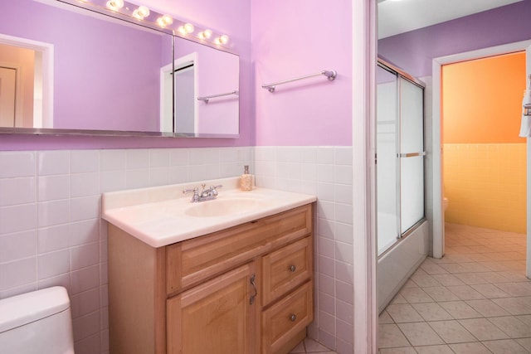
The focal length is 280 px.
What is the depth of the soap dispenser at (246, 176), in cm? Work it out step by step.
Edges: (246, 164), (246, 191)
Physical size ~ 17.1 cm
Size in the image = 191 - 164 = 27 px
Distance from the camera = focal length * physical size / size in the image = 280 * 17.1 / 27 = 177.3 cm
